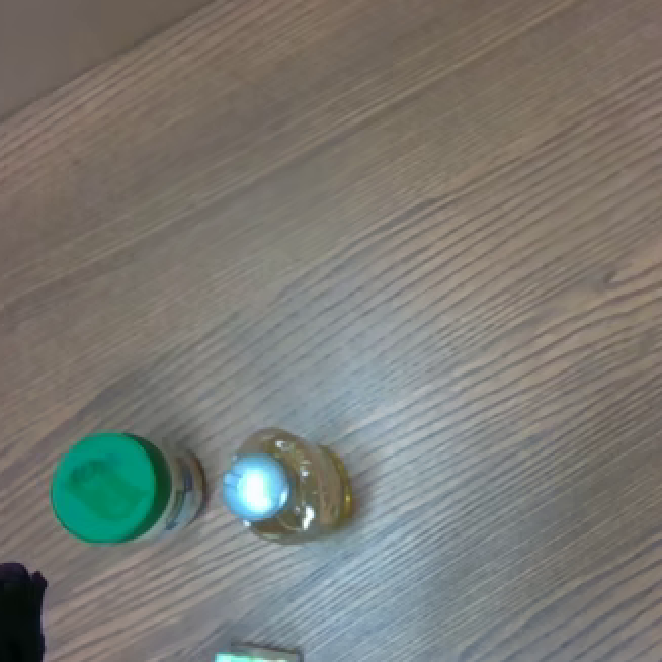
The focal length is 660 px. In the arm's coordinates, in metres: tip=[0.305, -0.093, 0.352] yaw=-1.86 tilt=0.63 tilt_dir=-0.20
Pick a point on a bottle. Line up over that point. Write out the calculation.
Bottle: pixel (286, 492)
Where the gripper would land: (422, 518)
Error right in the image ≈ -0.076 m
Error up in the image ≈ 0.016 m
Image right, in the arm's axes = (cos(yaw), sin(yaw)) = (cos(-1.86), sin(-1.86)) = (-0.285, -0.958)
Image up, in the arm's axes = (-sin(yaw), cos(yaw)) = (0.958, -0.285)
Move = error right * image right + error up * image up = -0.076 * (-0.285, -0.958) + 0.016 * (0.958, -0.285) = (0.037, 0.068) m
Goal = tip + move = (0.305, -0.093) + (0.037, 0.068) = (0.342, -0.025) m
Distance to move = sqrt(0.037^2 + 0.068^2) = 0.077 m
Lined up to begin with (within 0.02 m)? 0.077 >= 0.02, so no
